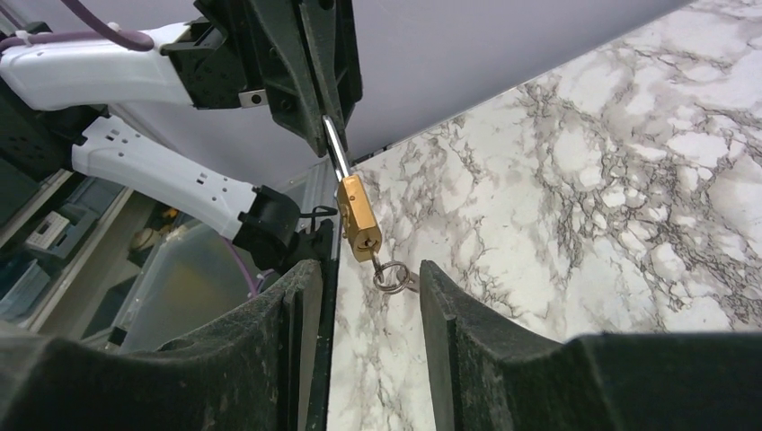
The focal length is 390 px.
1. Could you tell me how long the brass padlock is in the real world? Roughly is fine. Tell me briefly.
Best guess, 3 cm.
